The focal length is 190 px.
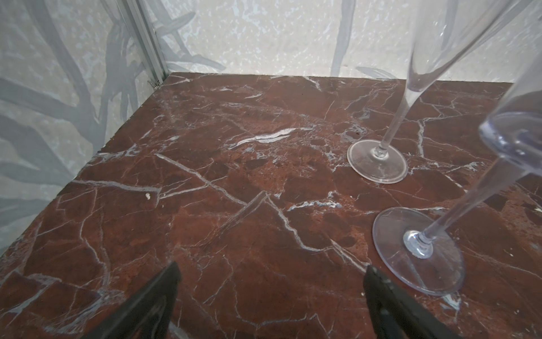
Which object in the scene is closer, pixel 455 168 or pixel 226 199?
pixel 226 199

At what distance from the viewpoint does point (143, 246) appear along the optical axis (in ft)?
0.553

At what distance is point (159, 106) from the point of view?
0.316 metres

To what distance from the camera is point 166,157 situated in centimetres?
24.1

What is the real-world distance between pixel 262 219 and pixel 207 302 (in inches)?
2.98

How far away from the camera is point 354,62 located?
40.3 centimetres

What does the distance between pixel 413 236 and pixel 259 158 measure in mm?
171

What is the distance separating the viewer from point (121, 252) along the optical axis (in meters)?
0.165

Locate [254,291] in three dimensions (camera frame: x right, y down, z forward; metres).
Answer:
(-0.012, 0.089, 0.147)

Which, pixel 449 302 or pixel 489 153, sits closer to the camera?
pixel 449 302

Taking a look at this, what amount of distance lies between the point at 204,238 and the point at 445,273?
0.669 ft

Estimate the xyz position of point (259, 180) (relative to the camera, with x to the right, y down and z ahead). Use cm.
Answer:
(-1.2, 1.2, 21.7)

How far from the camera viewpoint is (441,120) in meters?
0.290

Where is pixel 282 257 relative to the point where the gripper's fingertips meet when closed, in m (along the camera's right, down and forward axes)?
(0.012, 0.020, 0.069)

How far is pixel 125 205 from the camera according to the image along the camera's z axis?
0.196 metres

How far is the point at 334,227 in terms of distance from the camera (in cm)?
18.0

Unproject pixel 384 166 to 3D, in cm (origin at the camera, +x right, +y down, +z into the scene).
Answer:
(13.8, -0.3, 22.7)

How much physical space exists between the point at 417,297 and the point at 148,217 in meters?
0.241

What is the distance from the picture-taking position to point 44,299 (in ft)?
0.472

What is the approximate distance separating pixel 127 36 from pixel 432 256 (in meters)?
0.541

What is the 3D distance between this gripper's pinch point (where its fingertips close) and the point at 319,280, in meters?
0.077

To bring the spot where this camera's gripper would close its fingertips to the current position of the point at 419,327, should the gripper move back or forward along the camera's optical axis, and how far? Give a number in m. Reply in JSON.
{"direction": "back", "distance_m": 0.034}

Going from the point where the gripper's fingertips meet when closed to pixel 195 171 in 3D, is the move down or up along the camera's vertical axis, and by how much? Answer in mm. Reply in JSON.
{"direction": "up", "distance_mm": 48}

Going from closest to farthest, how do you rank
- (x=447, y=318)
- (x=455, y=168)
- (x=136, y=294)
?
1. (x=136, y=294)
2. (x=447, y=318)
3. (x=455, y=168)

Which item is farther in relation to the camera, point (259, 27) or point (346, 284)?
point (259, 27)

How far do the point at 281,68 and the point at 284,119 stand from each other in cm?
18.7

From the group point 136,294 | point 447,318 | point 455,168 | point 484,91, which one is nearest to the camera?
point 136,294
